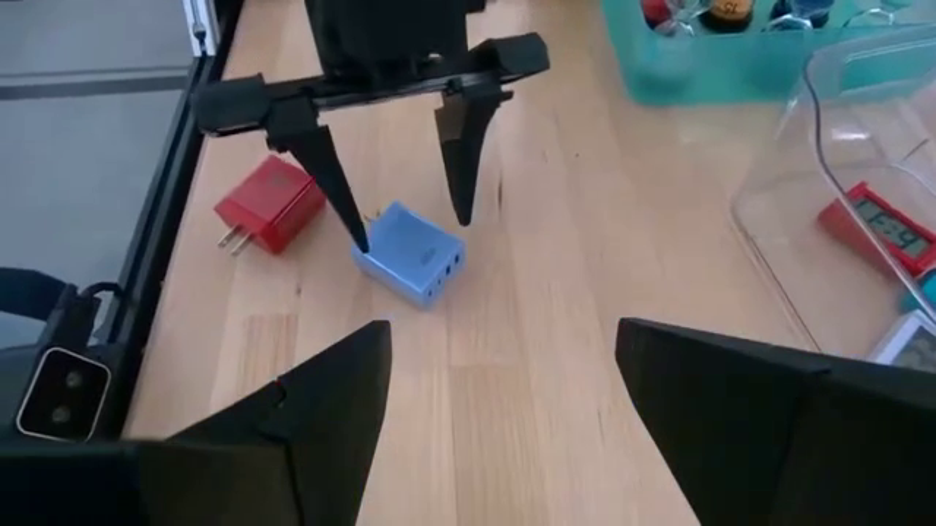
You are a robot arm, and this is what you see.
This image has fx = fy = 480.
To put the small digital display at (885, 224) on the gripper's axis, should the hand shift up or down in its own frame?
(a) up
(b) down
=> b
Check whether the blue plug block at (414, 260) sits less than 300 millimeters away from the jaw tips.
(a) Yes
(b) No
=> a
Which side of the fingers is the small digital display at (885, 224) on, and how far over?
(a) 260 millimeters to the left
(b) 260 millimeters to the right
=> b
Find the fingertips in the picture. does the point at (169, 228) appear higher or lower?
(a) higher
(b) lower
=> a
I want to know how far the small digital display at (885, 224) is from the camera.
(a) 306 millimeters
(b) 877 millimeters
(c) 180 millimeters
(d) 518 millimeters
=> a
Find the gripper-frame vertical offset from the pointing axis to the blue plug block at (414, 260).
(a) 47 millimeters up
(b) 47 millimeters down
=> b
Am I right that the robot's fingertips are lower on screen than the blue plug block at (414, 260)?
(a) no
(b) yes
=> b
